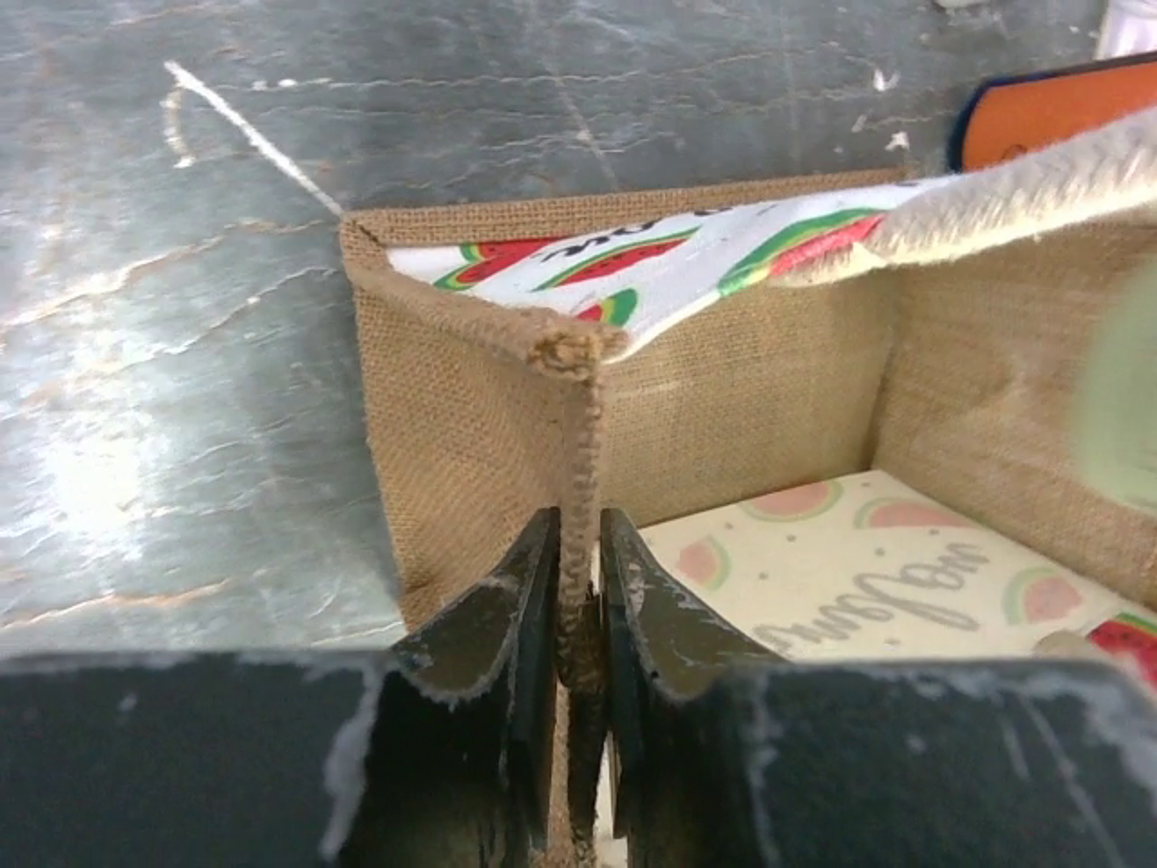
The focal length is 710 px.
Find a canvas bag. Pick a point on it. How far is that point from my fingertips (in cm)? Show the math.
Where the fingertips would meet: at (578, 523), depth ≈ 14.9 cm
Canvas bag: at (917, 353), depth ≈ 27.5 cm
Forward = object depth - fingertip depth = 27.5 - 14.9 = 12.6 cm
Right of the fingertips ≈ 13.1 cm
Down from the fingertips ≈ -5.0 cm
Straight-line distance = √(forward² + right² + down²) = √(12.6² + 13.1² + (-5.0)²) = 18.9 cm
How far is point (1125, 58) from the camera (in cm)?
24.1
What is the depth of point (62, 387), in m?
0.189
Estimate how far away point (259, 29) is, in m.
0.185
